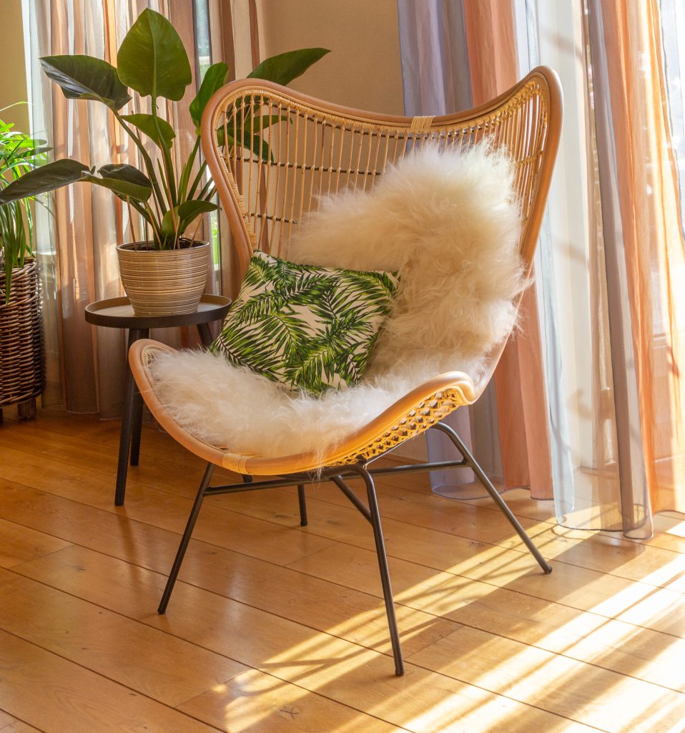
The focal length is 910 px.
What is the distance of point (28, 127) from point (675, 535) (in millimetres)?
2730

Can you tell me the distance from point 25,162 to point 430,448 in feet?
5.42

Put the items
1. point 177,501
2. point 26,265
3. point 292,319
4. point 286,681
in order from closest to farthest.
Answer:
point 286,681
point 292,319
point 177,501
point 26,265

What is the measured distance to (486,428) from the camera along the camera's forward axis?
90.1 inches

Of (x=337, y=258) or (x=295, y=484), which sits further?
(x=337, y=258)

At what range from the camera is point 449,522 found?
7.02 feet

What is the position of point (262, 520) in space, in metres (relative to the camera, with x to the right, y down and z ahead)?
(-0.19, 0.38, 2.22)

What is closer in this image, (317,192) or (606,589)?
(606,589)

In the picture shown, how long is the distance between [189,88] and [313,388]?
4.59ft

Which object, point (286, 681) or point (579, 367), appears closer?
point (286, 681)

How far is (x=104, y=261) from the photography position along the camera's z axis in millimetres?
3043

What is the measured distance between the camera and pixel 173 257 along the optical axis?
2.36 metres

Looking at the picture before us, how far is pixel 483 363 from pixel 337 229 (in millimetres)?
453

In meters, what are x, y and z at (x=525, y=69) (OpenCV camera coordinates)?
(0.42, -0.68, 2.08)

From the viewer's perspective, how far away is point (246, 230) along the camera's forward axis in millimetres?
2070

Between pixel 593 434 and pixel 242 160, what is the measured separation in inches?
40.2

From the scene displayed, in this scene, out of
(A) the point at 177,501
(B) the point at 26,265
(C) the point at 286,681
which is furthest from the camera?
(B) the point at 26,265

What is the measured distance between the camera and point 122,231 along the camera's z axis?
3010mm

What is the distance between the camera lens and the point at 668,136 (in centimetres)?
184

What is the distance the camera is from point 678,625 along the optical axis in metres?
1.64

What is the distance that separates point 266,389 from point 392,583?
1.57 feet

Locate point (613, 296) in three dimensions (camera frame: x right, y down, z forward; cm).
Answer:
(57, -15, 192)

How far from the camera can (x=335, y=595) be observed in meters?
1.81
